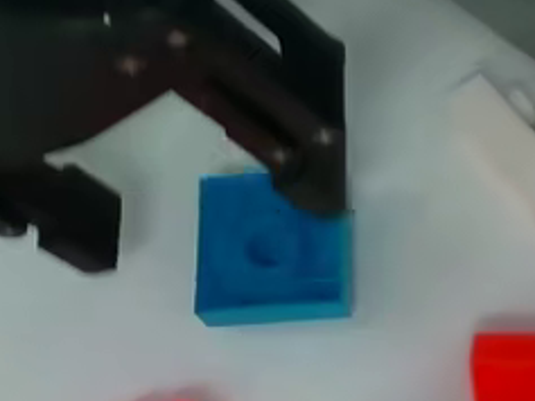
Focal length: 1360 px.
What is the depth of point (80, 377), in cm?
30.2
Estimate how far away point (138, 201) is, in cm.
31.5
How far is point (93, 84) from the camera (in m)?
0.225
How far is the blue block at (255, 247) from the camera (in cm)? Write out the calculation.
Physical size ≈ 3.3 cm
Endpoints: (197, 247), (351, 247)
Size in the image = 351 − 197 = 154 px
Depth = focal length × physical size ÷ size in the image = 1360 × 3.3 ÷ 154 = 29.1 cm
